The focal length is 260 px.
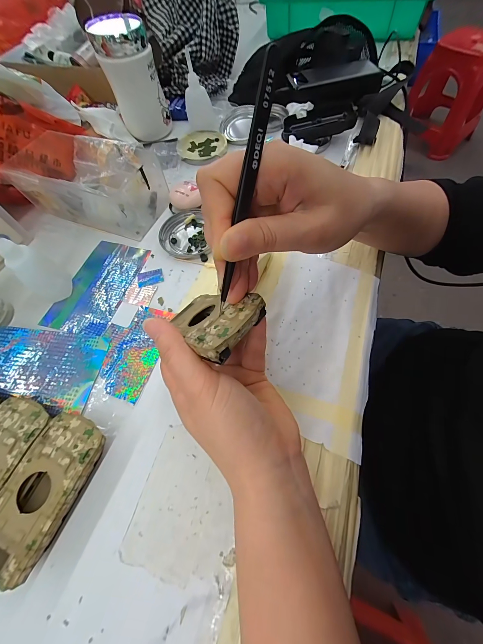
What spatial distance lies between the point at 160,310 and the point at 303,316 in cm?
15.4

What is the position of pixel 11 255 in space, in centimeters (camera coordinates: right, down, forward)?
(-21.8, -6.6, 25.9)

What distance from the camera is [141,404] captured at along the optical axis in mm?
260

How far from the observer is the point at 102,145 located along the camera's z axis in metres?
0.321

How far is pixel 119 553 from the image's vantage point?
220 millimetres

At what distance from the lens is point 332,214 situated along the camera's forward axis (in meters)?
0.140

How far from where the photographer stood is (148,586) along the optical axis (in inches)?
8.28

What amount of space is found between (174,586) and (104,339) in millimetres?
208

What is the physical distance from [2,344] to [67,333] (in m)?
0.061

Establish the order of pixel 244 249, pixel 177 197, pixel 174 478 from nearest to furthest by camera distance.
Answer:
pixel 244 249
pixel 174 478
pixel 177 197

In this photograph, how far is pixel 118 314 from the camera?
11.79 inches

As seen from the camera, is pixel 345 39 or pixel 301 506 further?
pixel 345 39

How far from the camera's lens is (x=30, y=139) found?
0.333m

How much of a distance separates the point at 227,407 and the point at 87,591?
0.179m

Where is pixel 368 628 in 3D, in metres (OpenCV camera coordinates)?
(0.272, 0.638, 0.626)

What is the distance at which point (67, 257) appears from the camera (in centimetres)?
33.9

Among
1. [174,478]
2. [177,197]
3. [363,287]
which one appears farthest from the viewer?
[177,197]

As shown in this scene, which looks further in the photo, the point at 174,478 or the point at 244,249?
the point at 174,478

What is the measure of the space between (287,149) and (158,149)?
0.367 m

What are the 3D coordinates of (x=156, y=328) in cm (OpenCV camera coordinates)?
(-5.3, 0.2, 17.5)

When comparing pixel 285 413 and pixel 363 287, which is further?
pixel 363 287

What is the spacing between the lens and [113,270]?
324 mm

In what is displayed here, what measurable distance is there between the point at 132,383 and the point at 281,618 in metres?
0.193
